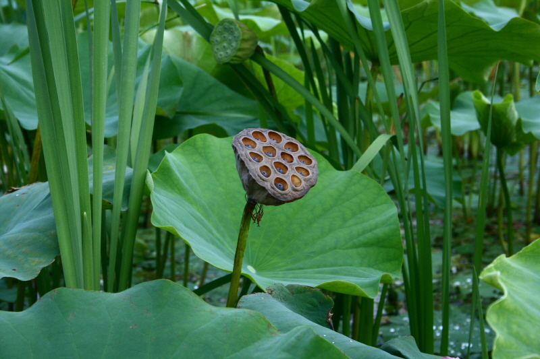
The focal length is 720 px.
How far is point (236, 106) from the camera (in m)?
1.513
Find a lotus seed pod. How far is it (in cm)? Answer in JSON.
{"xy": [273, 166], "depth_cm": 75.9}
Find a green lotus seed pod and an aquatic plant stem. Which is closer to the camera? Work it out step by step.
Green lotus seed pod: at (232, 42), depth ≈ 113.8 cm
Aquatic plant stem: at (240, 252), depth ≈ 80.1 cm
Comparison: 80.1 < 113.8
Closer to the camera: aquatic plant stem
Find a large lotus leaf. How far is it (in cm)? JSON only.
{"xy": [287, 232], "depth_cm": 99.8}
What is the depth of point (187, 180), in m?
1.013
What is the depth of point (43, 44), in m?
0.740
